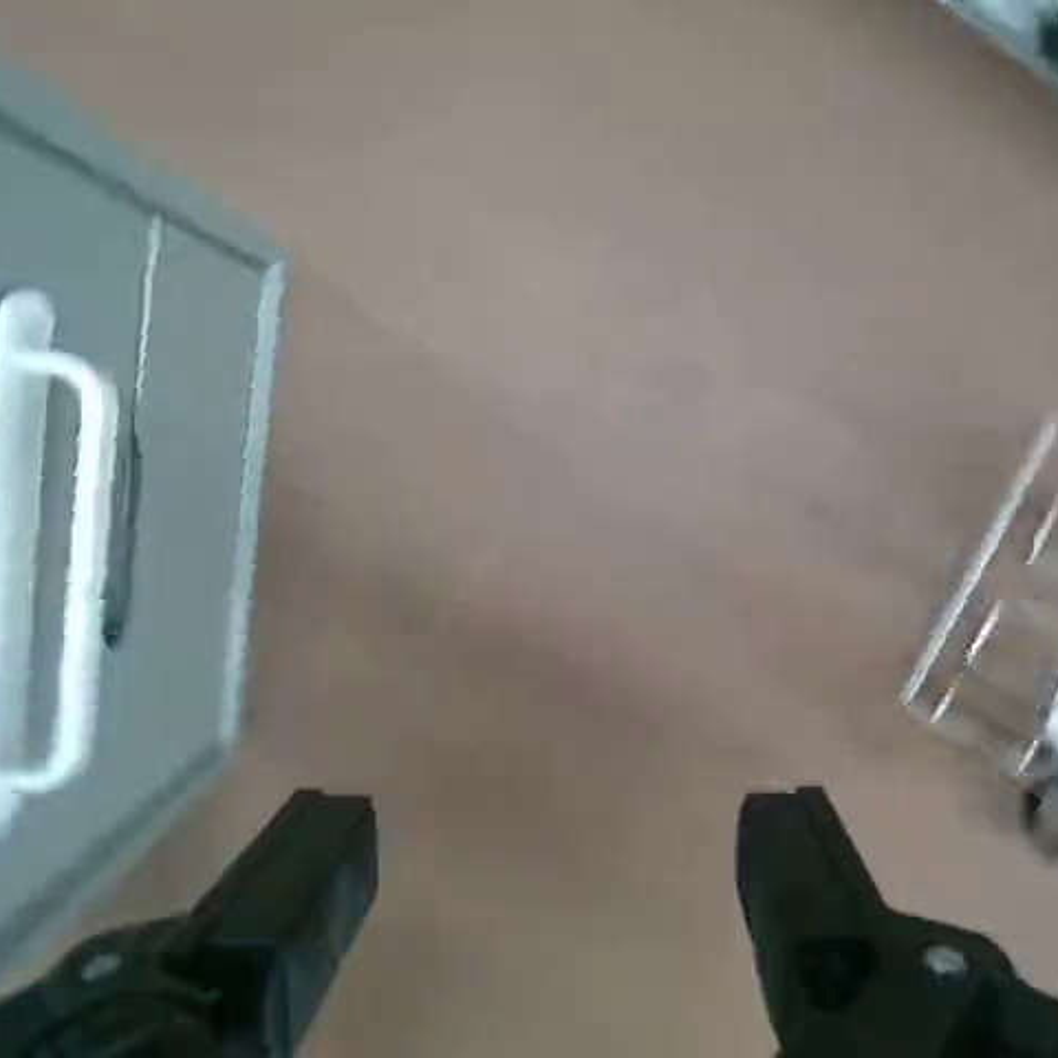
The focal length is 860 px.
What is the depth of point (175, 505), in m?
0.464
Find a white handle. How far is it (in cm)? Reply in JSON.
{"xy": [25, 358], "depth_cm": 30.4}
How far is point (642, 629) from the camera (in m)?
0.599
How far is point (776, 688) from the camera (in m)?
0.611
